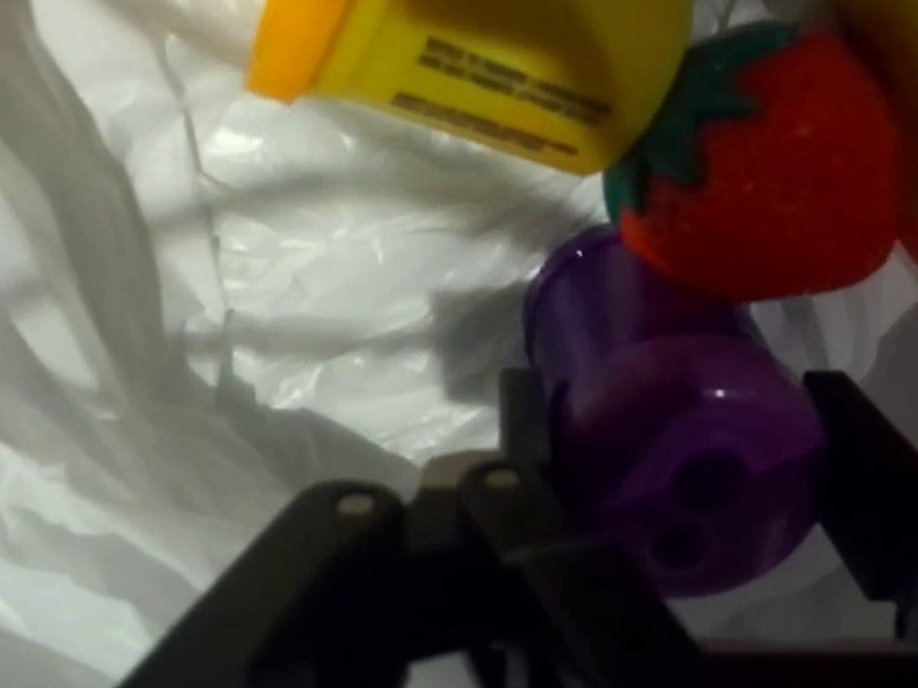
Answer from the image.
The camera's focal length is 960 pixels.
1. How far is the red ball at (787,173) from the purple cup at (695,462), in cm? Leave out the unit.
4.4
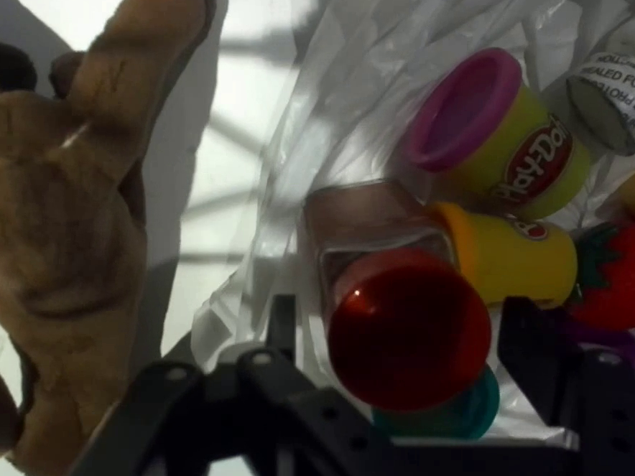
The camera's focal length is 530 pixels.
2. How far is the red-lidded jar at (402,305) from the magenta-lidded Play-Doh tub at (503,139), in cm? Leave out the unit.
8.0
